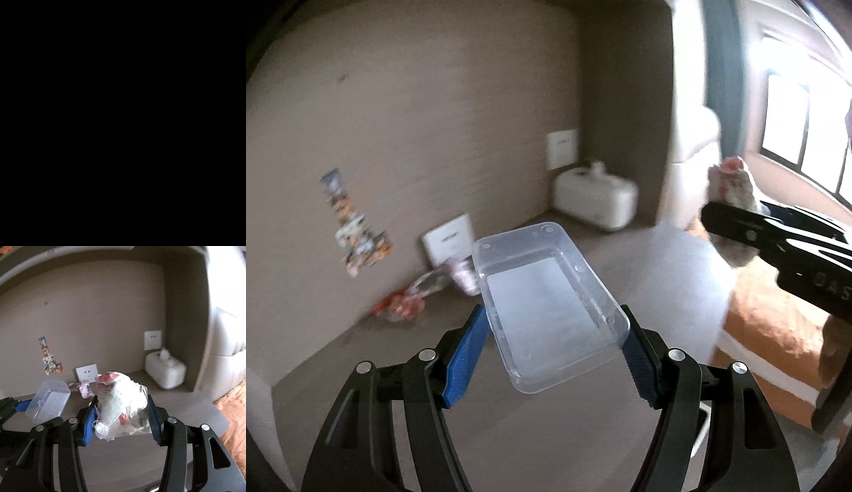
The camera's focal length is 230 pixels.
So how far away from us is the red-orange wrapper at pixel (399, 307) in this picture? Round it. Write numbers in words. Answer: thirty centimetres
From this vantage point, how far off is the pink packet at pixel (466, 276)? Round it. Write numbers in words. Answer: thirty-three centimetres
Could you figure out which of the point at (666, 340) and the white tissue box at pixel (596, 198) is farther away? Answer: the white tissue box at pixel (596, 198)
